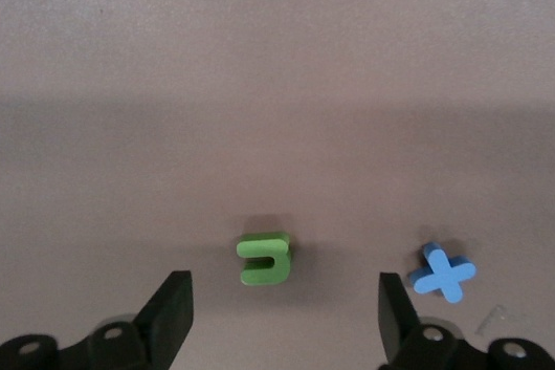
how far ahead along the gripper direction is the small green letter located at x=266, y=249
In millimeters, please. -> 23
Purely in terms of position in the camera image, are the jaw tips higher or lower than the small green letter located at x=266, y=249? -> lower
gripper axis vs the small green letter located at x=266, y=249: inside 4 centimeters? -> yes
